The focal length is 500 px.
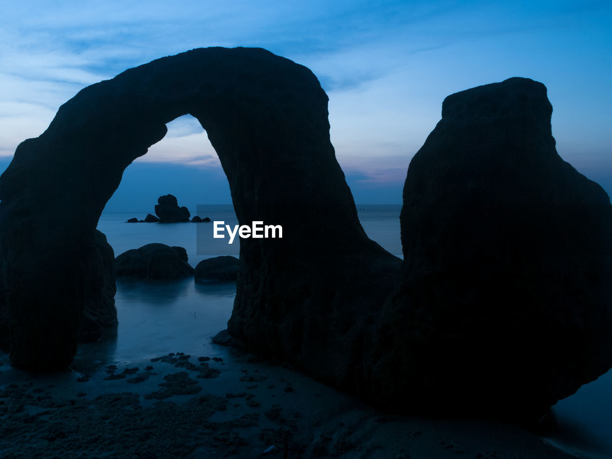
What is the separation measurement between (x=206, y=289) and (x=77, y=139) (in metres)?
6.12

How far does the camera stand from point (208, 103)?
219 inches

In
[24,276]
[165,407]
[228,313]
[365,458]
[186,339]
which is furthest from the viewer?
[228,313]

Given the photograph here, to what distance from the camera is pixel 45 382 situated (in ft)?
15.6

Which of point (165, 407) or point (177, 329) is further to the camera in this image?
point (177, 329)

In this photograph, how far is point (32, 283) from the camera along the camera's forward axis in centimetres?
504

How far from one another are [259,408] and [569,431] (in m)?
2.51

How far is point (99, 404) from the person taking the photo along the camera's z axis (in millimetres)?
4207

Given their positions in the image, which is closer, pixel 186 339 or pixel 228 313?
pixel 186 339

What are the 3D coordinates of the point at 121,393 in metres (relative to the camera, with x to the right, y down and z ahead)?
(-1.66, 1.48, 4.44)

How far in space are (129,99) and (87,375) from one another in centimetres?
298

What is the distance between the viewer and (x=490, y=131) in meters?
3.46

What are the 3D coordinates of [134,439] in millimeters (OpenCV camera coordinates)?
(-1226, 1500, 3523)

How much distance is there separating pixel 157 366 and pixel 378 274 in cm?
255

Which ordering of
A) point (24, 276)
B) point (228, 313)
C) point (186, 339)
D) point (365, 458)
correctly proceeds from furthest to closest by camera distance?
point (228, 313) > point (186, 339) > point (24, 276) > point (365, 458)

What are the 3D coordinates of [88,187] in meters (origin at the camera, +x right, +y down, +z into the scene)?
(-2.40, -0.46, 5.45)

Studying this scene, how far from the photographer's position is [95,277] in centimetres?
724

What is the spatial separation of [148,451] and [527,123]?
3.45 m

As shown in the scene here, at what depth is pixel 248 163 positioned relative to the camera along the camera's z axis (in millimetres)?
5815

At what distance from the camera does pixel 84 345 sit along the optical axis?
6.34m

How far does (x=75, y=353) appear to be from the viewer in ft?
17.4

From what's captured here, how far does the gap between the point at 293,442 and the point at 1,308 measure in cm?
541

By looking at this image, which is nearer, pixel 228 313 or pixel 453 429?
pixel 453 429
